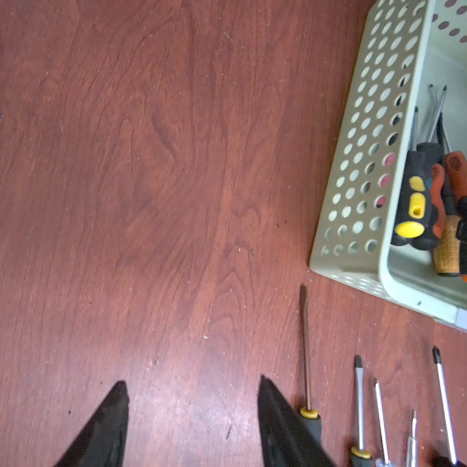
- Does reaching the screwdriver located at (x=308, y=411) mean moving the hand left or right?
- My answer: right.
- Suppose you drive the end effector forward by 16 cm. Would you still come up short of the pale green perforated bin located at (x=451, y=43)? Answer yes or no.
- Yes
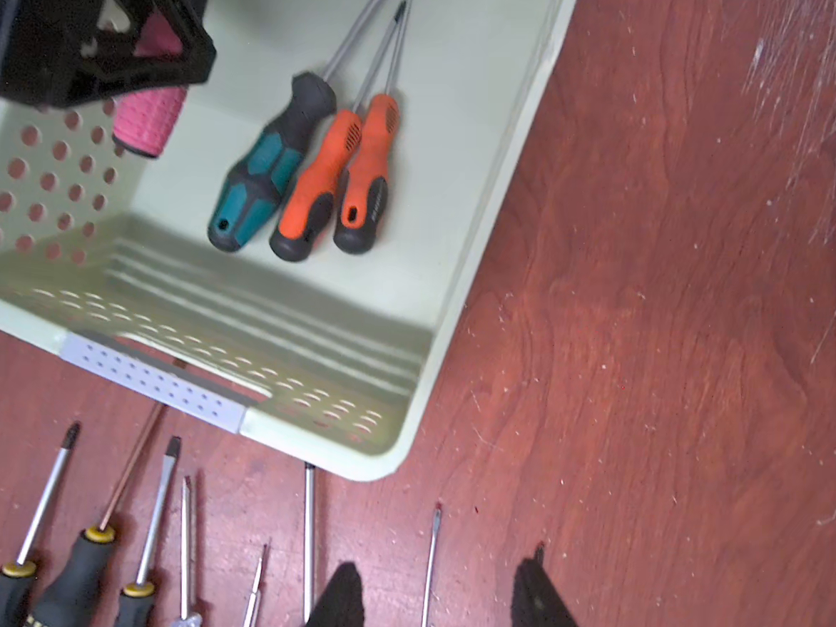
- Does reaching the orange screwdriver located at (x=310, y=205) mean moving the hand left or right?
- My answer: left.
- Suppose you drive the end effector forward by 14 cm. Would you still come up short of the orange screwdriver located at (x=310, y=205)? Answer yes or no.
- Yes
